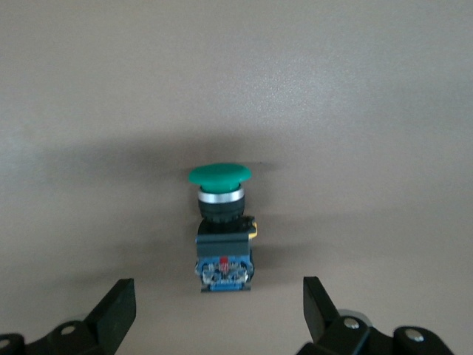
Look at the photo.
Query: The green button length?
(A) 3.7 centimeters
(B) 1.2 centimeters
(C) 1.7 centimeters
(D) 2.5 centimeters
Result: A
